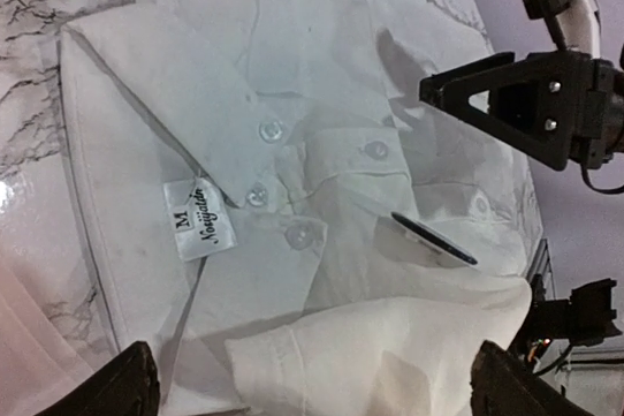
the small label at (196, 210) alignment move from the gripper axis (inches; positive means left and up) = [+1.9, +0.2]
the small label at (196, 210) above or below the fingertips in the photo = above
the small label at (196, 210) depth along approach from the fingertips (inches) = 2.9
